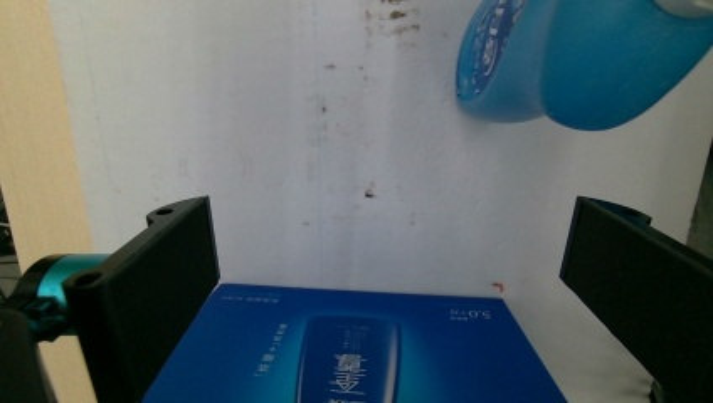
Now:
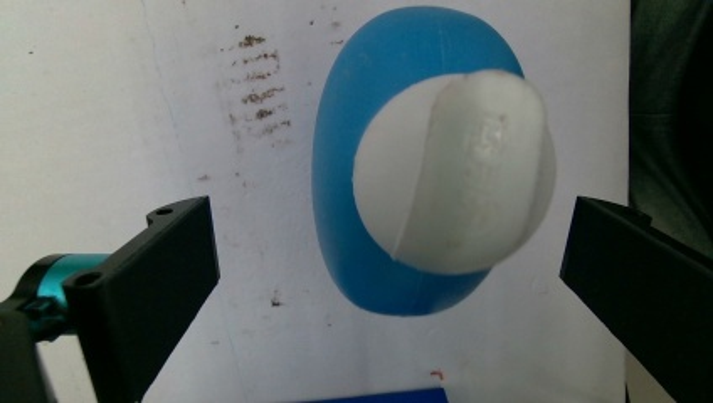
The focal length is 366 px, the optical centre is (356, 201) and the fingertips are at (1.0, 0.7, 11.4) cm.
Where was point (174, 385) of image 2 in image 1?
[260, 257]
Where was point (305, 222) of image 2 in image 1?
[412, 122]
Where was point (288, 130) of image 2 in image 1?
[416, 33]
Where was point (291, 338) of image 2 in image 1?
[376, 230]
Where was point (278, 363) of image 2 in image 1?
[358, 251]
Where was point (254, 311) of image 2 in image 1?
[348, 199]
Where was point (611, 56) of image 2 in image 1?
out of view
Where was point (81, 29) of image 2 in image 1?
out of view
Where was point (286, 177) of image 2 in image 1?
[404, 77]
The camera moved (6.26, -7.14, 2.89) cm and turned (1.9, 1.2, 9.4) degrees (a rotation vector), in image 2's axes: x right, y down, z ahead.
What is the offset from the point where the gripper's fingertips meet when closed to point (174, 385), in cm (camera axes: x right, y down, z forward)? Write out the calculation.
Match in image 1: (260, 257)
Lens distortion: small
With the camera's turn undone = (260, 257) rotated by (-1.9, -1.2, -9.4) degrees = (263, 286)
Shift in y = 286 - 385 = -99 px
Pixels from centre = 286 - 201 = 85 px
Depth = (focal length * move down - pixels from centre * move ahead) / shift = (366 * (-7.14) - 85 * 2.89) / (-99) = (-2613.24 - 245.65) / (-99) = -2858.89 / (-99) = 28.9 cm
Right of the camera ~ -14.6 cm
Down from the camera ~ 14.7 cm
From the fingertips = (right, down, depth) - fingertips = (-14.6, 14.7, 28.9) - (1.0, 0.7, 11.4) = (-15.6, 14.0, 17.5) cm
Between the fingers? no
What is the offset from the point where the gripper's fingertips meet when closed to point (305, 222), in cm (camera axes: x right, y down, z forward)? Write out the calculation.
Match in image 1: (412, 122)
Lens distortion: small
With the camera's turn undone = (412, 122) rotated by (-1.9, -1.2, -9.4) degrees = (391, 127)
Shift in y = 127 - 222 = -95 px
Pixels from centre = 127 - 201 = -74 px
Depth = (focal length * move down - pixels from centre * move ahead) / shift = (366 * (-7.14) - (-74) * 2.89) / (-95) = (-2613.24 - (-213.86)) / (-95) = -2399.38 / (-95) = 25.3 cm
Right of the camera = (x - centre x) * depth / focal length = (305 - 356) * 25.3 / 366 = -3.5 cm
Down from the camera = (y - centre y) * depth / focal length = (222 - 201) * 25.3 / 366 = 1.5 cm
From the fingertips = (right, down, depth) - fingertips = (-3.5, 1.5, 25.3) - (1.0, 0.7, 11.4) = (-4.5, 0.8, 13.9) cm
Between the fingers? no
